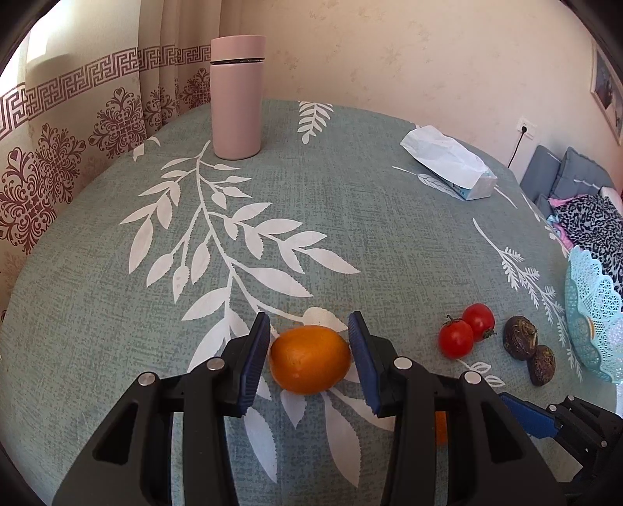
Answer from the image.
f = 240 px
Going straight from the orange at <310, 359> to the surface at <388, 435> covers 3 in.
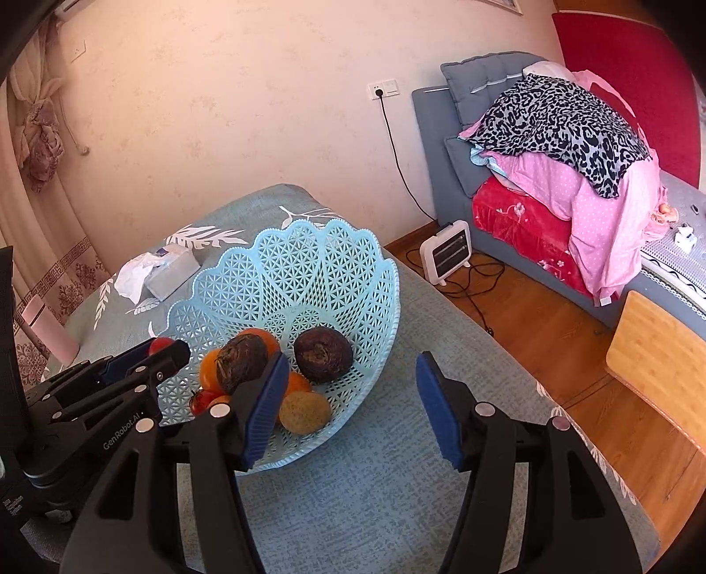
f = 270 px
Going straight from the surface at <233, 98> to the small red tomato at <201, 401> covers 45 in.
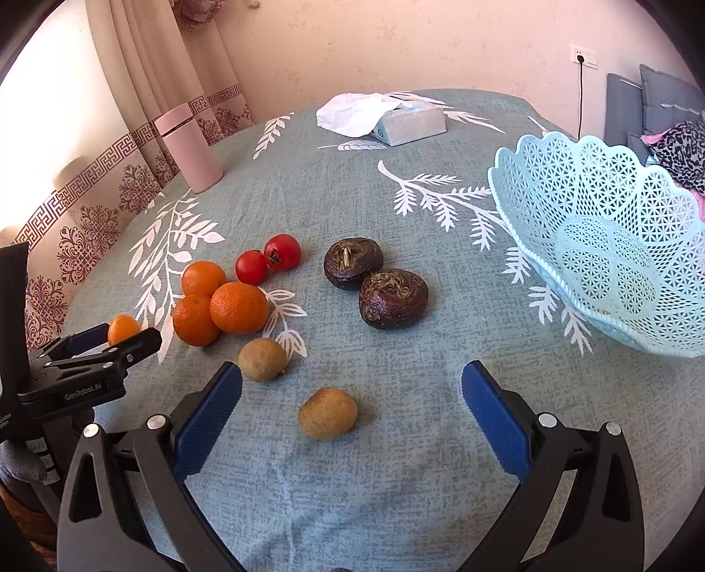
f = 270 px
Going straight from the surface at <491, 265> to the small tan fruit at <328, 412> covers 5 in.
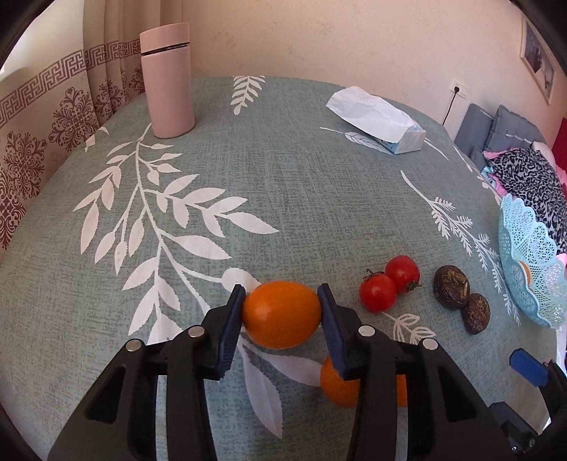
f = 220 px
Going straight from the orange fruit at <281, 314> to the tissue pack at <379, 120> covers 11 in.
